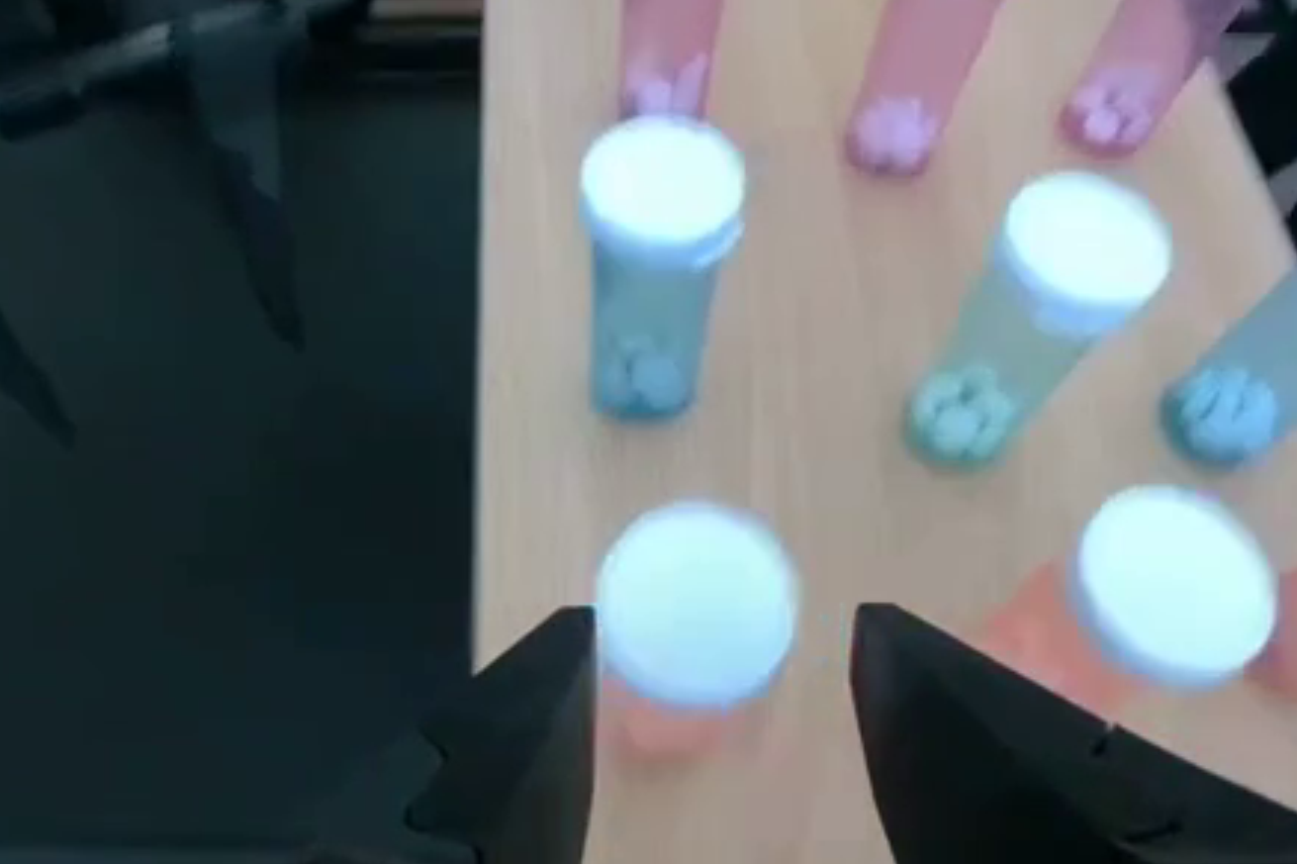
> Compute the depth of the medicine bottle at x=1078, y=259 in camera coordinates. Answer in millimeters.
156 mm
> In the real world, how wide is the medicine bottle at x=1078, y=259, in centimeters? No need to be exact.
2 cm
